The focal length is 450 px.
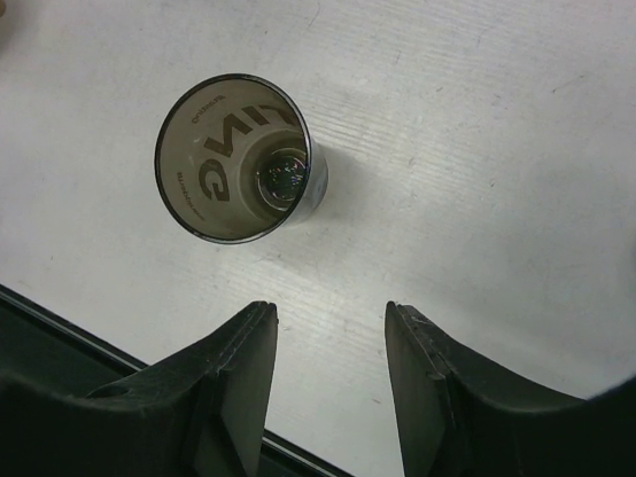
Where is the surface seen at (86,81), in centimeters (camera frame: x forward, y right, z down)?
(37.1, -18.9, -12.8)

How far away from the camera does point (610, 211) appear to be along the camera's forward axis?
0.886ft

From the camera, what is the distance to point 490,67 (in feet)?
0.945

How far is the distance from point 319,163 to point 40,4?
301mm

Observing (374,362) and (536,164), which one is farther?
(374,362)

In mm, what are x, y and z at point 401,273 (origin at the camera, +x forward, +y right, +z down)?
(304, 56, 24)

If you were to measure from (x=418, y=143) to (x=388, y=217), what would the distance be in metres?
0.053

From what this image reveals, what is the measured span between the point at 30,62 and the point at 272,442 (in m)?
0.369

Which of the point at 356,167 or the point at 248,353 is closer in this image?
the point at 248,353

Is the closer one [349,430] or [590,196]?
[590,196]

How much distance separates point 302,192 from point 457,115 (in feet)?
0.437

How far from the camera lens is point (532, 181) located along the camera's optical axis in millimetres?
282

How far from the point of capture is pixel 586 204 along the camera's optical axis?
0.898 feet

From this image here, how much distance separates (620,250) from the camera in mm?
269

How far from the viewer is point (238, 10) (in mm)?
335

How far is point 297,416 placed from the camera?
324 mm

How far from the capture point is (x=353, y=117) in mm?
313

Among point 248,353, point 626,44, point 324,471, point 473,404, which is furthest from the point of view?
point 324,471

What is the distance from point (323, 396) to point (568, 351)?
16.4 centimetres

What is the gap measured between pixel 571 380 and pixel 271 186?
0.770ft

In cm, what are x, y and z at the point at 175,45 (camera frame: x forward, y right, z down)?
(34.9, -11.0, -14.9)

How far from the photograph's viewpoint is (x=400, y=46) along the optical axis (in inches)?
11.94

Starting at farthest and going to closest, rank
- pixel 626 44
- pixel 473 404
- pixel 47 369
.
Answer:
pixel 47 369, pixel 626 44, pixel 473 404
